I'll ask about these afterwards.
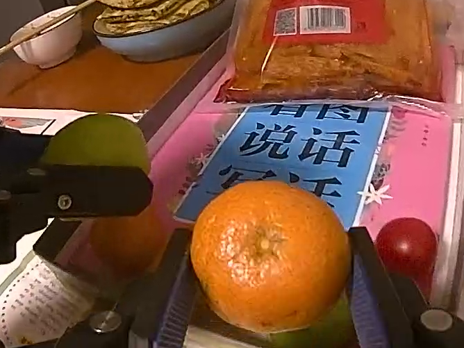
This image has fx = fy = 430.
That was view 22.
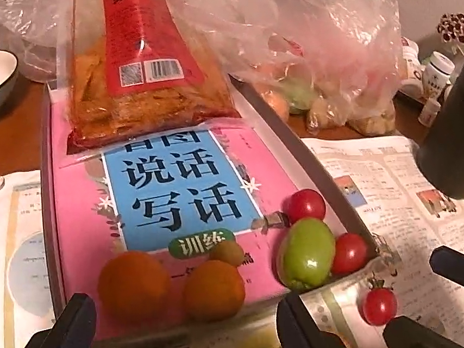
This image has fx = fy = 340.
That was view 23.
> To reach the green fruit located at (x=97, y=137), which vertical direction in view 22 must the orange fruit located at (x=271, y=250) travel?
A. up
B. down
A
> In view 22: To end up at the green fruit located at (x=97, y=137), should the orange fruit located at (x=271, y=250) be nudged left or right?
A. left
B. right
A
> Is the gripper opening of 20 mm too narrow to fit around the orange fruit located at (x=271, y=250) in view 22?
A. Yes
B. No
A
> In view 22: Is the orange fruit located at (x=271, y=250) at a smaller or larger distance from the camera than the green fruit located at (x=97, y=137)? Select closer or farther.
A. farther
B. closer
B
